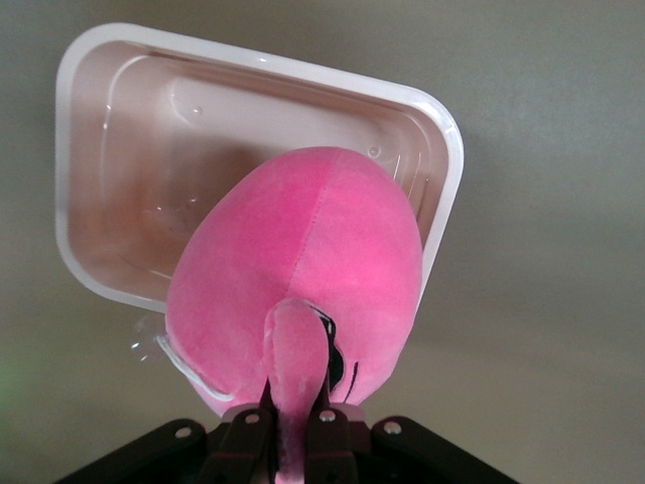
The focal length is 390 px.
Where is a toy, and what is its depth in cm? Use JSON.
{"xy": [296, 284], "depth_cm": 17.4}
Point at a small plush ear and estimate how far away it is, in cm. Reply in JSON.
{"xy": [296, 345], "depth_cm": 13.8}
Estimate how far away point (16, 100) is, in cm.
45.3
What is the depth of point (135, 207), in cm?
43.8
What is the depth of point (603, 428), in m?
0.54
